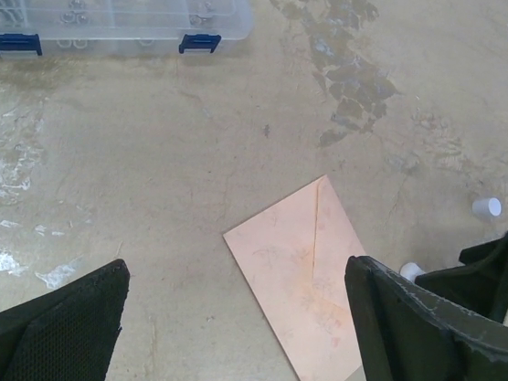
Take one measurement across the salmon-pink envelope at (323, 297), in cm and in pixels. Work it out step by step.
Actual size ~ 16.1 cm
Edges: (274, 204), (360, 367)
Size in the image = sqrt((360 - 274)**2 + (367 - 204)**2) = 184 px
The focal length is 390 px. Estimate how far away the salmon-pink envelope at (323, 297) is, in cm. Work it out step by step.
Distance = focal length * actual size / size in the image = 390 * 16.1 / 184 = 34.1 cm
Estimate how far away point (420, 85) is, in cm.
42.1
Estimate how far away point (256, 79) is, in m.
0.340
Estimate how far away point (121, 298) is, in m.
0.130
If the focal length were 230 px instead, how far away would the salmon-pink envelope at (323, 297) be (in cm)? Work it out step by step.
Distance = focal length * actual size / size in the image = 230 * 16.1 / 184 = 20.1 cm
